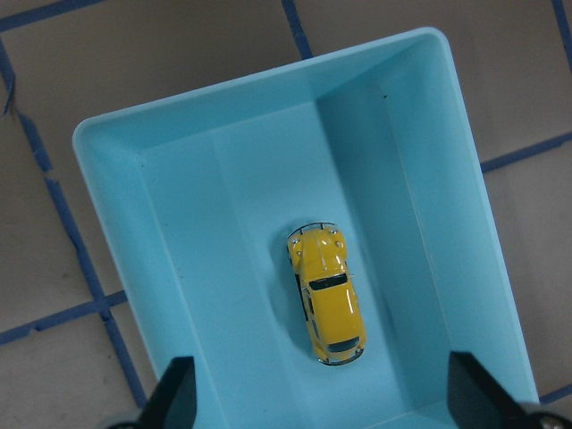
[request] distance gripper fingertips→the car at pixel (316, 245)?
[reply] 177 mm
